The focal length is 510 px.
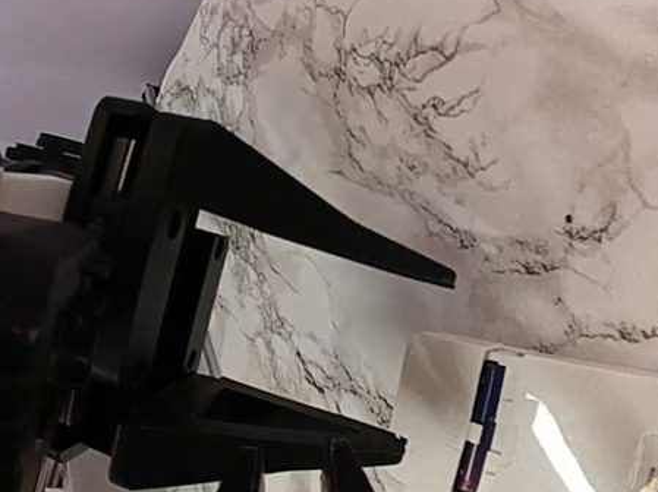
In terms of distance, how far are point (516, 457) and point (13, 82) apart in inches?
26.11

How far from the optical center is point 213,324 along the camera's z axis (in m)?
0.332

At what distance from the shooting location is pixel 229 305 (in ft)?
1.045

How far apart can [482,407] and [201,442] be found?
0.085 m

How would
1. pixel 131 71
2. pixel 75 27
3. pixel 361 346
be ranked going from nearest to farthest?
pixel 361 346 → pixel 75 27 → pixel 131 71

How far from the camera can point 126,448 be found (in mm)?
110

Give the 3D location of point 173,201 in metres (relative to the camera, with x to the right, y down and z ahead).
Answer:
(-0.037, -0.011, 0.117)

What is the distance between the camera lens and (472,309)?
0.175 metres

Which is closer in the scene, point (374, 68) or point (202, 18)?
point (374, 68)

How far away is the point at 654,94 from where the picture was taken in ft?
0.423

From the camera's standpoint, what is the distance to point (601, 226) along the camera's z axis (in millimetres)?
140

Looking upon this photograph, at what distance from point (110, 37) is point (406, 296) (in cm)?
52.6

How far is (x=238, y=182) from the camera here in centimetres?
11.7

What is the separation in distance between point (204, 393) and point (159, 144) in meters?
0.079

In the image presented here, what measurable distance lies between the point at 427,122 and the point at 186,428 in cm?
15.3

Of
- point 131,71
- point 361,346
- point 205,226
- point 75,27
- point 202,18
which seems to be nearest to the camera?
point 361,346

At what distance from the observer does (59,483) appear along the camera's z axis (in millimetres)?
696

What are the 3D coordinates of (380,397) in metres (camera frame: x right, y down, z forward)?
(0.022, 0.062, 0.202)

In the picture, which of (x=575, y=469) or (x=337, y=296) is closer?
(x=575, y=469)

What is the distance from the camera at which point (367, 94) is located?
243 mm

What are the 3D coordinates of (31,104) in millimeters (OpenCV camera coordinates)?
(-391, -183, 566)

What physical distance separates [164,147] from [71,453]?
0.088 meters
